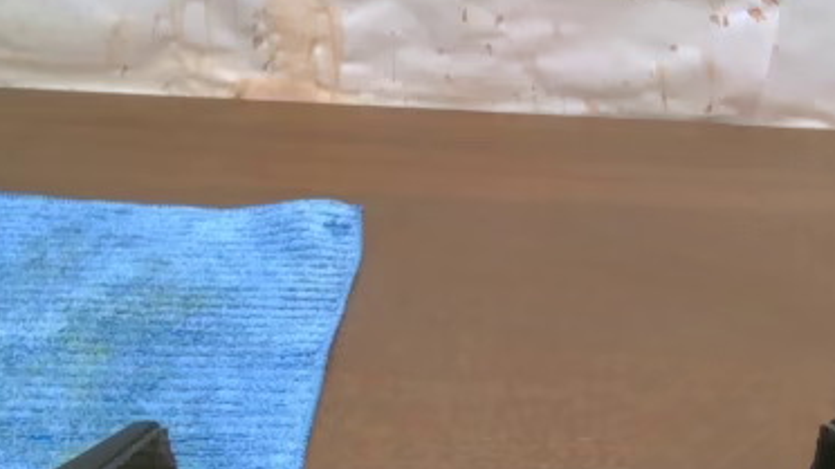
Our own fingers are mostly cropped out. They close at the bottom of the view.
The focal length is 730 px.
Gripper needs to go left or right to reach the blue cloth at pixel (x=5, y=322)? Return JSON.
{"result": "left"}

